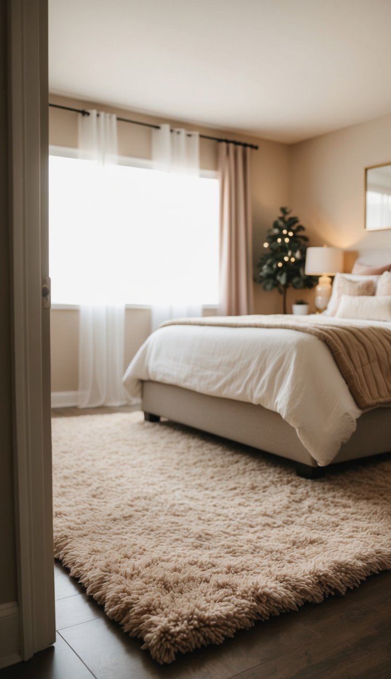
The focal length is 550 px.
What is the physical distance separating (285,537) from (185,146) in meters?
4.28

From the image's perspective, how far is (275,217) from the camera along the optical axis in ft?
20.6

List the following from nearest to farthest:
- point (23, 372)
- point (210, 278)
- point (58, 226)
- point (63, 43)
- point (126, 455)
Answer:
1. point (23, 372)
2. point (126, 455)
3. point (63, 43)
4. point (58, 226)
5. point (210, 278)

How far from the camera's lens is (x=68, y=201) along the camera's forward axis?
482 centimetres

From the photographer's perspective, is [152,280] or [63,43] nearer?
[63,43]

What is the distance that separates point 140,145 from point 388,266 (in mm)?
2540

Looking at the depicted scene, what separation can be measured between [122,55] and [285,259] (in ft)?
8.48

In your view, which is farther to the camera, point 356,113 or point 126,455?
point 356,113

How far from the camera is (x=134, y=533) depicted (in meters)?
2.01

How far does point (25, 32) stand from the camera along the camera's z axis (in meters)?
1.30

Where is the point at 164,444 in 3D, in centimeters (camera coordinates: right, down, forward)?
(-19, 64, 339)

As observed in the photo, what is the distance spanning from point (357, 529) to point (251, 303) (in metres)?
3.98

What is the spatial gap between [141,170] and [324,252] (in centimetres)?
193

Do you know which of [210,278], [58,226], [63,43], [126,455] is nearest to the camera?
[126,455]

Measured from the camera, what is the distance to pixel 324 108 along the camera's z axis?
5052mm

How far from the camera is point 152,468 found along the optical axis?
2868mm

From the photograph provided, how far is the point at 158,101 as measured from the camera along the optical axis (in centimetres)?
487

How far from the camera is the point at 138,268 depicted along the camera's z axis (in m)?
5.17

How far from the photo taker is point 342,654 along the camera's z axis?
1356 mm

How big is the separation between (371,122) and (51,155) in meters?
3.03

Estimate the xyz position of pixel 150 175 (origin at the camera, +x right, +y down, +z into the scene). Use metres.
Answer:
(-0.43, -1.57, 5.31)

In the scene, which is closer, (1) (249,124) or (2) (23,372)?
(2) (23,372)

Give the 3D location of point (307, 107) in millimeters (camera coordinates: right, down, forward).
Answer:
(1022, -2106, 5024)
